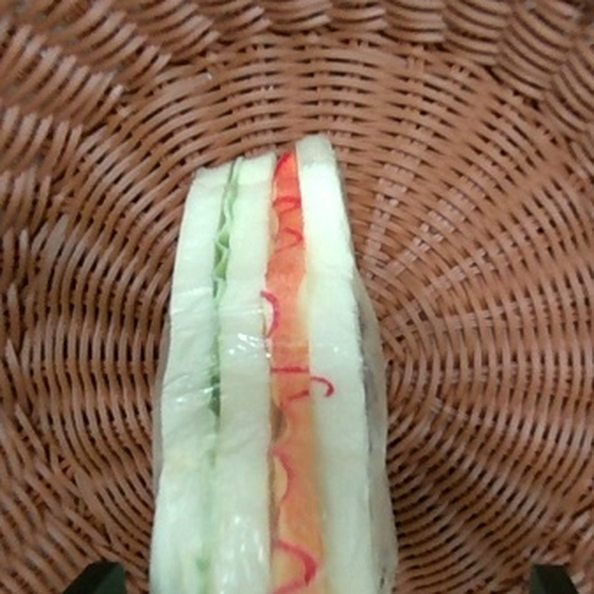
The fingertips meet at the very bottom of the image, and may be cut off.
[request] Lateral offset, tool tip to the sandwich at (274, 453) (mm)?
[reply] Left 12 millimeters.
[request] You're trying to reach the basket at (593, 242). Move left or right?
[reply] Right.
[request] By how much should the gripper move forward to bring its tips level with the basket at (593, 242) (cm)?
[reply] 8.6 centimeters.
